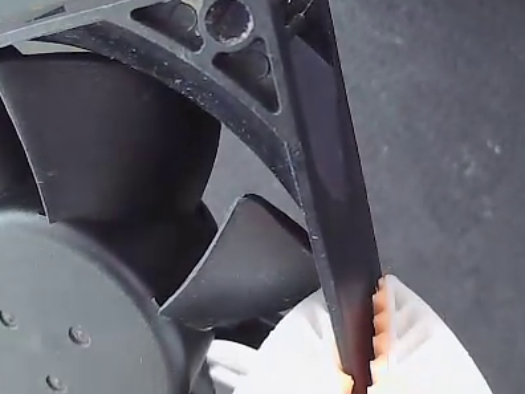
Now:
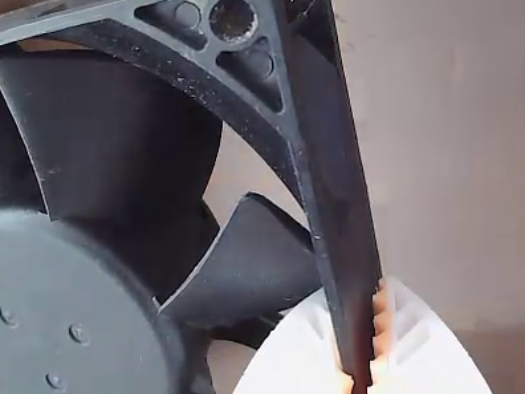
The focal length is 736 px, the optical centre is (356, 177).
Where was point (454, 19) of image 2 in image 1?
out of view
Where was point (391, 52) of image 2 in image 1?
out of view
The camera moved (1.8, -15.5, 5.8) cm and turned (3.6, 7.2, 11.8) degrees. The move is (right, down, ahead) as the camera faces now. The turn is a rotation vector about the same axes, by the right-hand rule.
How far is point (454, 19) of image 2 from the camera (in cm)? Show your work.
Same point in image 1: out of view, so can't triangulate
Depth by eye ≈ 19.3 cm
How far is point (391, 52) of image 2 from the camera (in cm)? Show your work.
Same point in image 1: out of view, so can't triangulate
Depth by eye ≈ 20.0 cm
